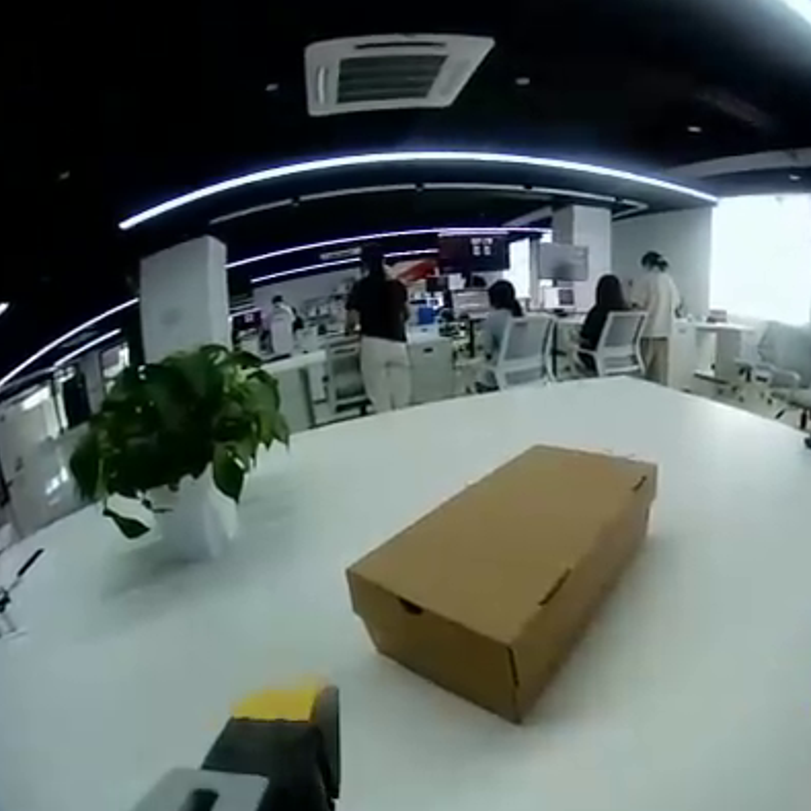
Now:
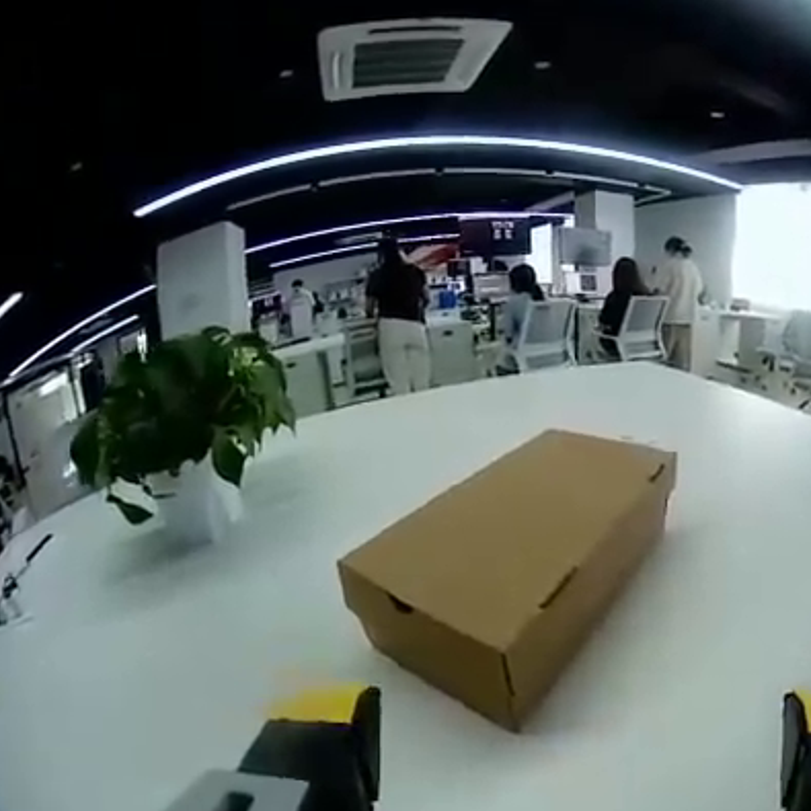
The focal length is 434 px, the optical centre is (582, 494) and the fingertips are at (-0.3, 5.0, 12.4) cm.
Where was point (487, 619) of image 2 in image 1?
[492, 617]
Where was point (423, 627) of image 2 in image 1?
[433, 627]
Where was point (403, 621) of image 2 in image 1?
[411, 622]
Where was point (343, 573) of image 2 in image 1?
[352, 581]
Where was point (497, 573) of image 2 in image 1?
[498, 577]
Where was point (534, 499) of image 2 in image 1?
[527, 510]
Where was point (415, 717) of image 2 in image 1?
[418, 714]
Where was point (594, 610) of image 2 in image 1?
[581, 616]
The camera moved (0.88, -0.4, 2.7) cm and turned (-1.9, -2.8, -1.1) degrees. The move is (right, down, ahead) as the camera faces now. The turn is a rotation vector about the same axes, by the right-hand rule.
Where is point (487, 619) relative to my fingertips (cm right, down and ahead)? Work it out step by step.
In image 1: (492, 617)
Lens distortion: small
With the camera's turn undone = (492, 617) rotated by (1.9, 2.8, 1.1) degrees = (512, 599)
Shift in x = 512 − 487 = 25 px
Pixels from centre = 512 − 582 = -70 px
Depth = (focal length × move right − pixels from centre × move ahead) ÷ shift = (434 × 0.88 − (-70) × 2.7) ÷ 25 = (381.92 − (-189)) ÷ 25 = 570.92 ÷ 25 = 22.8 cm
Right of the camera ≈ -5.3 cm
Down from the camera ≈ 6.9 cm
From the fingertips = (right, down, depth) − fingertips = (-5.3, 6.9, 22.8) − (-0.3, 5.0, 12.4) = (-5.0, 1.9, 10.4) cm
Would closing now pinch that exact spot? no
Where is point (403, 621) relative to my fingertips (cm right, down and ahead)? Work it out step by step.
In image 1: (411, 622)
Lens distortion: large, but it mostly cancels out here
With the camera's turn undone = (411, 622) rotated by (1.9, 2.8, 1.1) degrees = (434, 601)
Shift in x = 434 − 403 = 31 px
Pixels from centre = 434 − 582 = -148 px
Depth = (focal length × move right − pixels from centre × move ahead) ÷ shift = (434 × 0.88 − (-148) × 2.7) ÷ 31 = (381.92 − (-399.6)) ÷ 31 = 781.52 ÷ 31 = 25.2 cm
Right of the camera ≈ -11.5 cm
Down from the camera ≈ 8.1 cm
From the fingertips = (right, down, depth) − fingertips = (-11.5, 8.1, 25.2) − (-0.3, 5.0, 12.4) = (-11.2, 3.1, 12.8) cm
Would closing now pinch that exact spot? no
